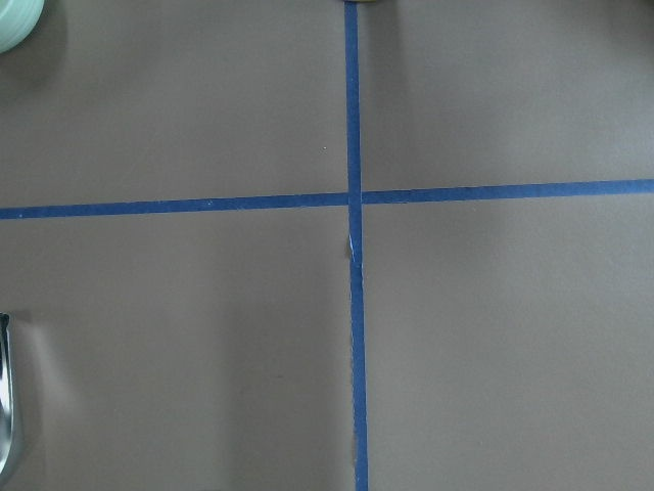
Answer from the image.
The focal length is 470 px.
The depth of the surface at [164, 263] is 38.8 cm.
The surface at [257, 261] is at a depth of 37.8 cm.
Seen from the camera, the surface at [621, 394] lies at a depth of 34.1 cm.
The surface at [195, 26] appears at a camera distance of 39.4 cm.
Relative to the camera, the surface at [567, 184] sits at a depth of 35.3 cm.
